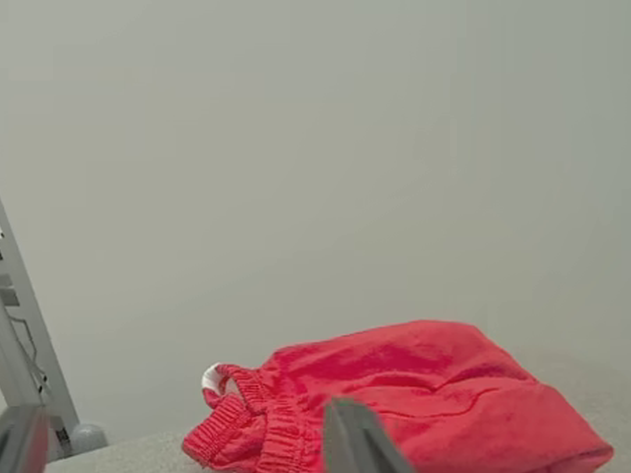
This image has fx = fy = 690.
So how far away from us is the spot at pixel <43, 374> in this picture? ~0.691 metres
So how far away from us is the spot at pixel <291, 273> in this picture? ~0.743 metres
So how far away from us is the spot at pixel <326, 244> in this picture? ~0.745 metres
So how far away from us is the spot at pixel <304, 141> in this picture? ~0.712 metres
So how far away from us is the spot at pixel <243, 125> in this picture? ~0.690 metres
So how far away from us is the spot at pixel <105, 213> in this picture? ~0.671 metres
